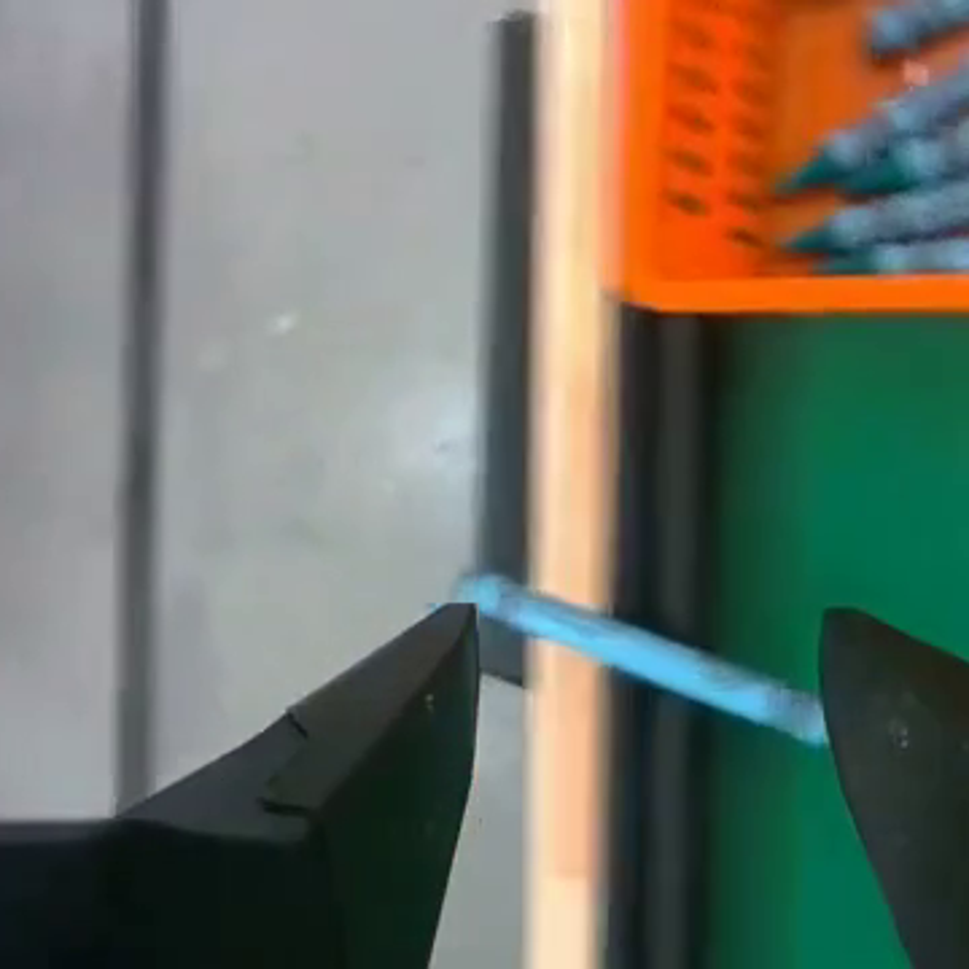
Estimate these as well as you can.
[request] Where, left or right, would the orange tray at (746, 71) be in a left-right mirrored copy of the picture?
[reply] left
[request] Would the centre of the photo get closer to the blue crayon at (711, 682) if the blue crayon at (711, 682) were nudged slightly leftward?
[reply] yes
